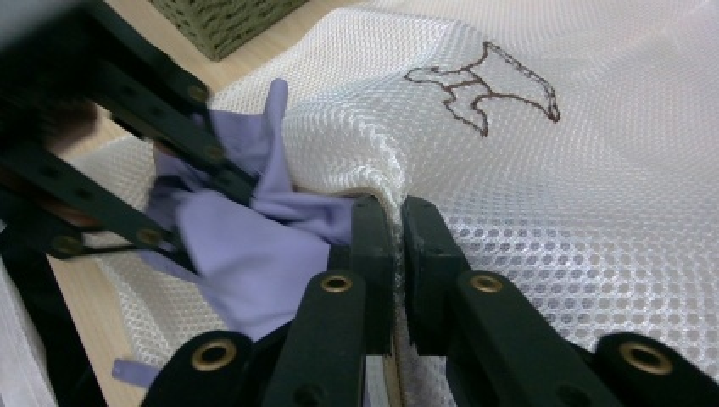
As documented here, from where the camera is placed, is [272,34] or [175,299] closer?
[175,299]

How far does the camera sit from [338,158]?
0.13m

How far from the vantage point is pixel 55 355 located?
0.775 ft

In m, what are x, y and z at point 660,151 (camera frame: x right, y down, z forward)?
(0.157, -0.027, 0.190)

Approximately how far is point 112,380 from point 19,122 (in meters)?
0.15

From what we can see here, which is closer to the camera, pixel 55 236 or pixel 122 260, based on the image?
pixel 55 236

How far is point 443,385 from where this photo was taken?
0.279 ft

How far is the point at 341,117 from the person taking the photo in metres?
0.13

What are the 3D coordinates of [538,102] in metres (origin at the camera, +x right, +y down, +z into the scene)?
(0.100, -0.056, 0.205)

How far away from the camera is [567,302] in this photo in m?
0.10

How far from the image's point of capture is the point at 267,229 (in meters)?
0.14

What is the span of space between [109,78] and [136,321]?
146 mm

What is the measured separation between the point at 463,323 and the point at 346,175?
0.08 metres

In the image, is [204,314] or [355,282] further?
[204,314]

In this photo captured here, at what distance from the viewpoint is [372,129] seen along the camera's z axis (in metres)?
0.12

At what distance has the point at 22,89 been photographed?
11.4 cm

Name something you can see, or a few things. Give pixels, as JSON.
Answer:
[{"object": "white mesh laundry bag", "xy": [596, 194]}]

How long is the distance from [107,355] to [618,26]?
1.208 feet
